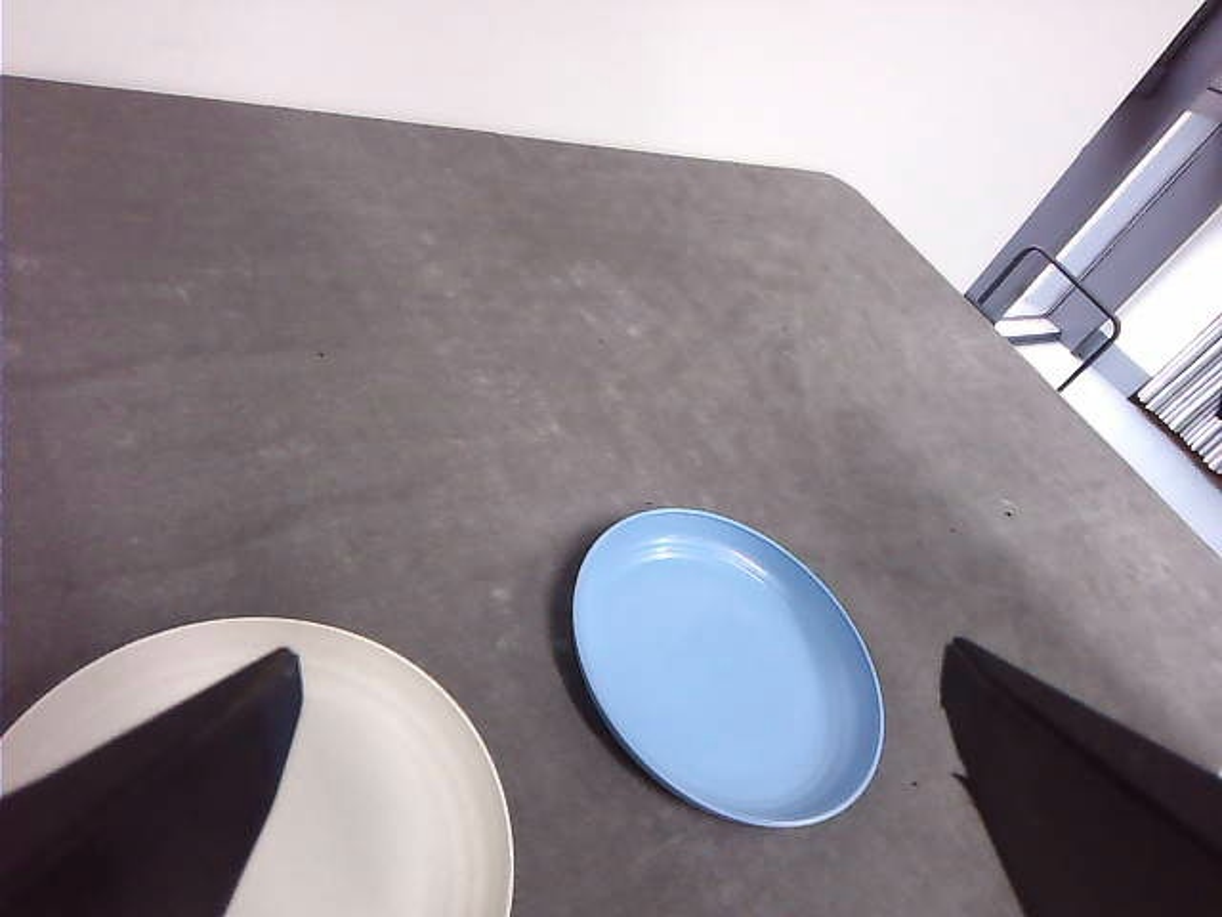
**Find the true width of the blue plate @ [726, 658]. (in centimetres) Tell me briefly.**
The blue plate @ [726, 658] has a width of 19.7 centimeters.

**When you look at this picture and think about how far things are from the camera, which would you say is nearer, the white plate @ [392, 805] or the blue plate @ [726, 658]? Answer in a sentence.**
In the comparison between the white plate @ [392, 805] and the blue plate @ [726, 658], the closer to the camera is the white plate.

